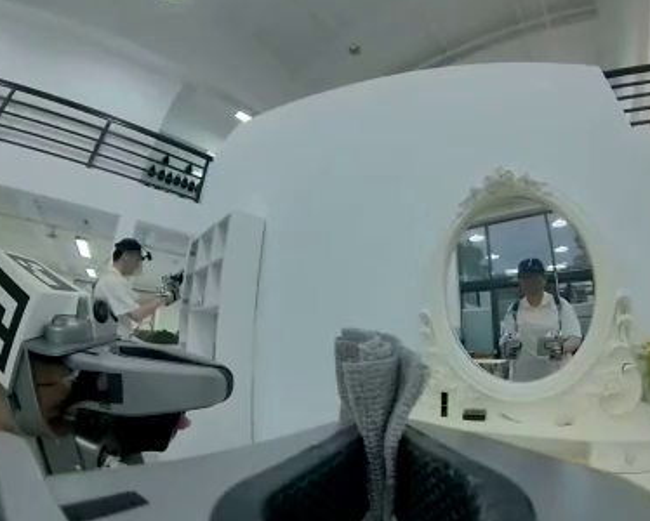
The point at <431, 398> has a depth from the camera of 70.6 centimetres.
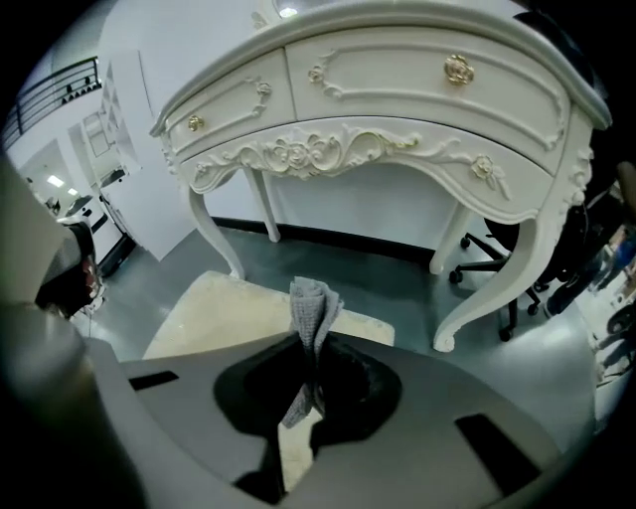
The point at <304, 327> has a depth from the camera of 9.9 centimetres.
